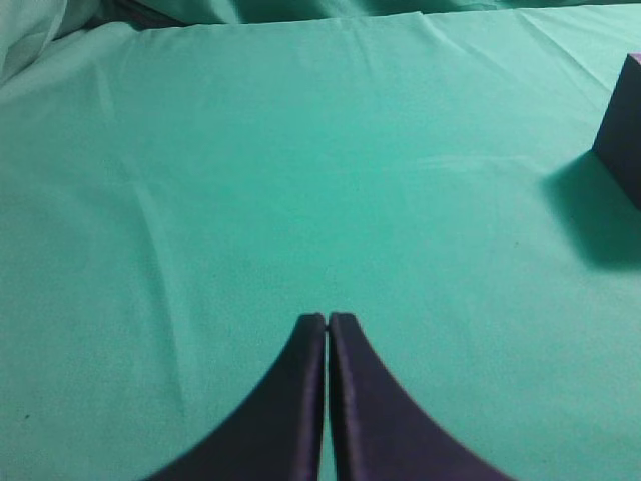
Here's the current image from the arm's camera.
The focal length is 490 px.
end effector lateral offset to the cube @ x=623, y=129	8.3 in to the right
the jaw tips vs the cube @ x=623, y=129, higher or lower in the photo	lower
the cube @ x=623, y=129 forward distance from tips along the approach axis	10.0 in
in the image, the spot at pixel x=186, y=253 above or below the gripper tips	above
